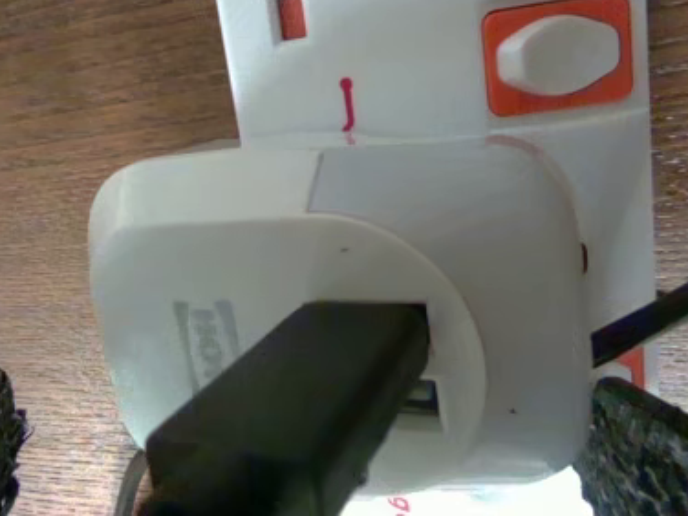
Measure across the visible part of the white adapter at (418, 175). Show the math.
Real size ≈ 7.9 cm
Endpoints: (114, 175), (650, 175)
Apparent size = 650 - 114 = 536 px
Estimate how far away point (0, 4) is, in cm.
14.7
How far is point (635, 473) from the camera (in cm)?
8.1
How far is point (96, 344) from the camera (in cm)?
16.1
